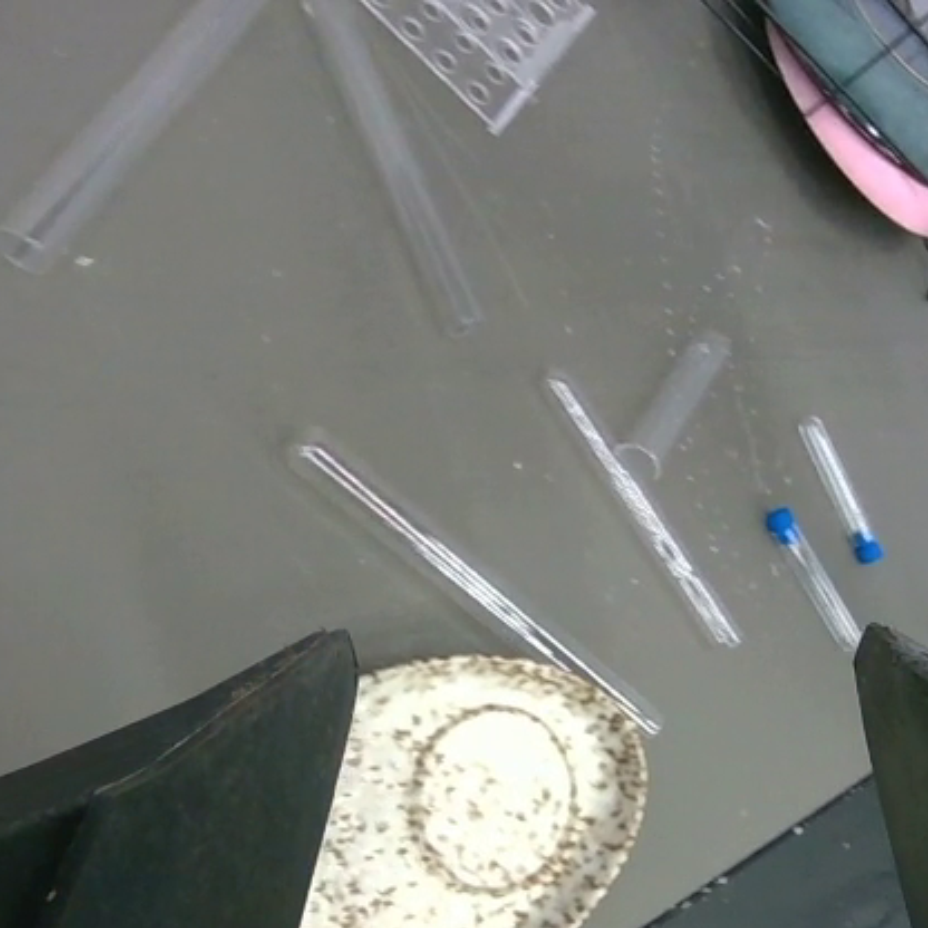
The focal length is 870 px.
In gripper-forward terms, how far away is the round speckled disc @ (487, 808) from the tips? Reply in plain English.
Something like 44 millimetres.
How far to the side of the end effector does the round speckled disc @ (487, 808) lie? Reply in plain English.
Something like 40 millimetres to the left.
